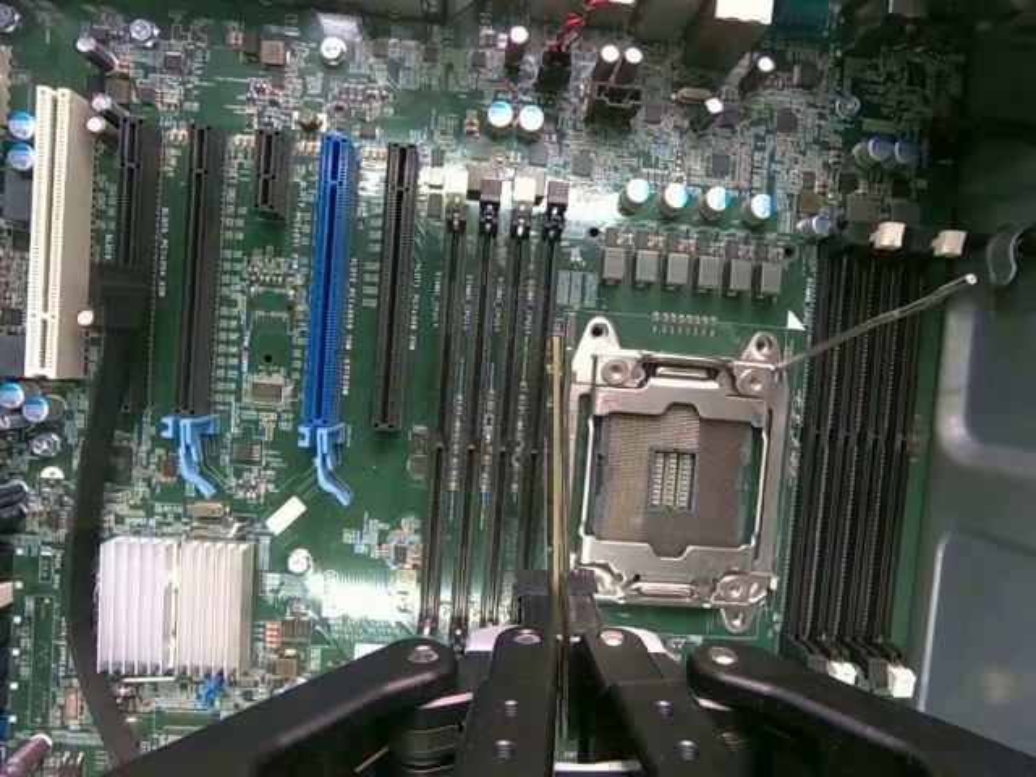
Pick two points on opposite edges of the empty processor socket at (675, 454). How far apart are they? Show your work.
True span ~ 8.3 cm
Edges: (662, 604), (684, 354)
Span in the image = sqrt((684 - 662)**2 + (604 - 354)**2) = 251 px
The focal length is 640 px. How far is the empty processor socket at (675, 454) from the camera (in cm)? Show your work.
Depth = focal length * true span / span in the image = 640 * 8.3 / 251 = 21.2 cm
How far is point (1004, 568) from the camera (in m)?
0.19
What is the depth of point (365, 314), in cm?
20.7
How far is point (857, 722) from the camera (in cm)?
8.3
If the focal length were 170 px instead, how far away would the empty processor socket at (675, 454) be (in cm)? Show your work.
Depth = focal length * true span / span in the image = 170 * 8.3 / 251 = 5.6 cm
